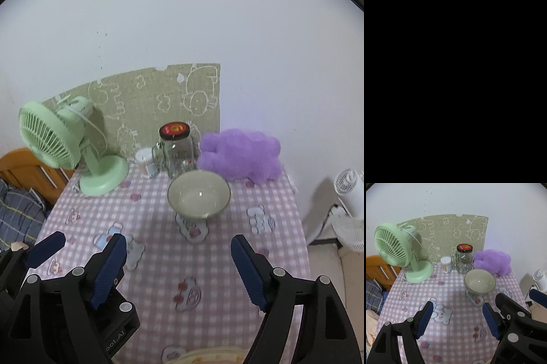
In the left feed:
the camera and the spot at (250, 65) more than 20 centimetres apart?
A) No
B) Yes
B
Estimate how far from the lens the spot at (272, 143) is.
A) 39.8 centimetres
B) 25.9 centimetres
A
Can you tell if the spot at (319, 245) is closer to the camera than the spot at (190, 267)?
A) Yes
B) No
B
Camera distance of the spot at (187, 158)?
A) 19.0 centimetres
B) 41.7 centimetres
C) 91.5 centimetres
B
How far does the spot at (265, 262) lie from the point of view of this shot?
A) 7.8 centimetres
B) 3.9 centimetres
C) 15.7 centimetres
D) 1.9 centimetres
A
